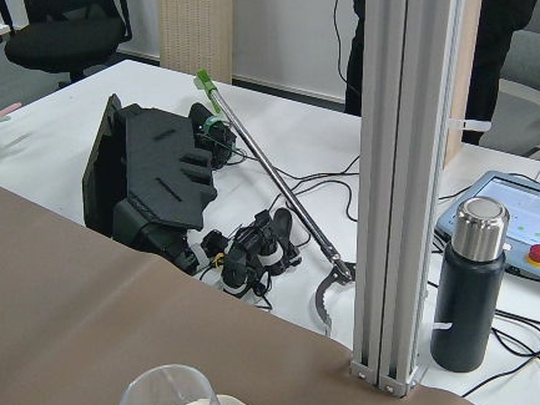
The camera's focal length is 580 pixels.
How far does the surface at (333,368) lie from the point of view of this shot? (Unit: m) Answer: 0.634 m
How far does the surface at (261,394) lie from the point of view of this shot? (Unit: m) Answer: 0.617 m
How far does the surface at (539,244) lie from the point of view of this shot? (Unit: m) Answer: 0.859 m
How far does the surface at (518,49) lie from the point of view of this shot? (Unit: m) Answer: 2.064 m
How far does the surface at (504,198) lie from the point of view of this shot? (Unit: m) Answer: 0.996 m
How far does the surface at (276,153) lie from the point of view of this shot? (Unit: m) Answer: 1.235 m
